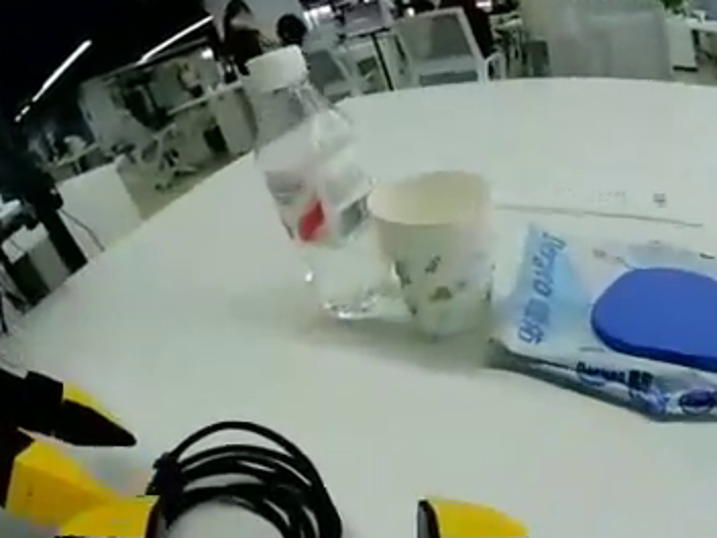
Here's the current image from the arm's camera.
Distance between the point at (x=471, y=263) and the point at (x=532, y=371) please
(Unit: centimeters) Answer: 6.5 cm
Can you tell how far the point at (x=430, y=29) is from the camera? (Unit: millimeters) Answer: 2224 mm
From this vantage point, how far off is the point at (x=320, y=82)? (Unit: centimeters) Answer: 277.6 cm
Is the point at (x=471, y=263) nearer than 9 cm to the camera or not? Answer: no
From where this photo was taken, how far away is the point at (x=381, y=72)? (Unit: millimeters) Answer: 3409 mm
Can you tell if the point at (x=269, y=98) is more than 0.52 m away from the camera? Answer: no
